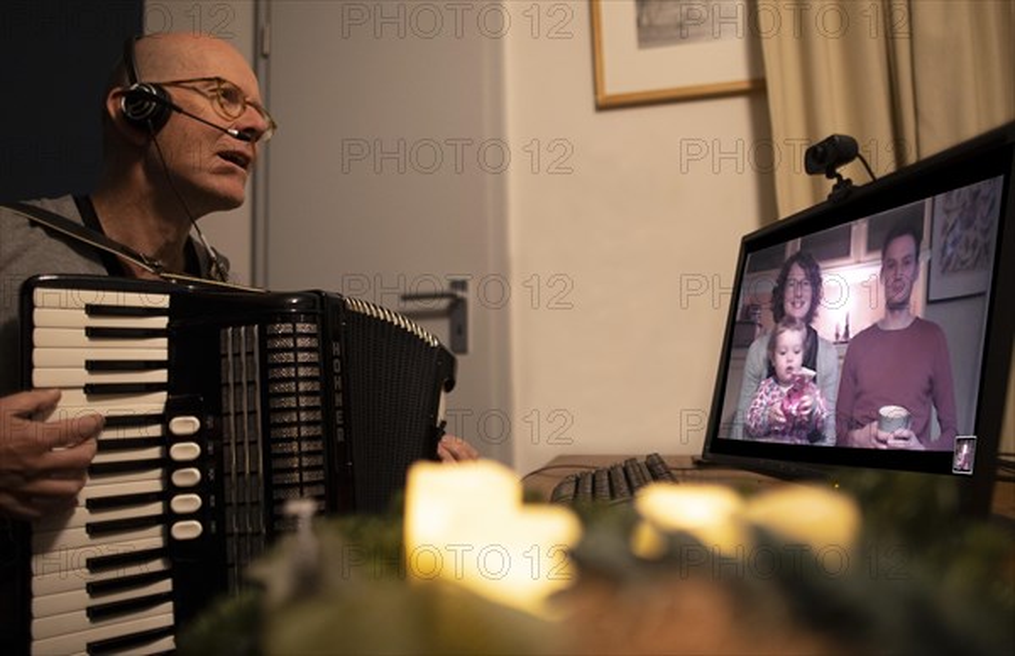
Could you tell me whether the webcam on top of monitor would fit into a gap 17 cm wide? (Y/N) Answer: Y
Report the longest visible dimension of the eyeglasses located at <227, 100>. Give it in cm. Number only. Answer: 16.2
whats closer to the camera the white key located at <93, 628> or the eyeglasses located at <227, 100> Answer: white key
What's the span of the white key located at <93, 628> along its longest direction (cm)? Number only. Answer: 12.4
